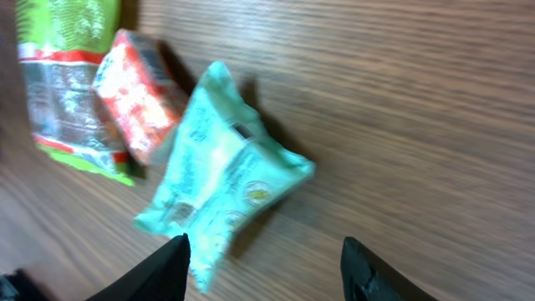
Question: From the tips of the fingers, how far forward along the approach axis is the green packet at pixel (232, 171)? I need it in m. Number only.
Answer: 0.040

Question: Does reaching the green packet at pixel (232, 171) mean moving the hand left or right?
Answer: left

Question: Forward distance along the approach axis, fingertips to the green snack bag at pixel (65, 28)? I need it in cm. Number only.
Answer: 14.2

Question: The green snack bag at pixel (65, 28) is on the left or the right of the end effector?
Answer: left

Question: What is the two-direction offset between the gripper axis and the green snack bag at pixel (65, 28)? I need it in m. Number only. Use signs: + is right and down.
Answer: -0.146, -0.070

